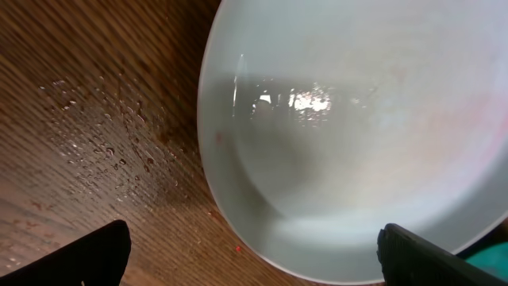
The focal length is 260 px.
Aligning with the plate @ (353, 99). Lateral correction? Vertical correction?
right 51 millimetres and up 35 millimetres
How far is the plate from me, looking through this camera?
131 millimetres
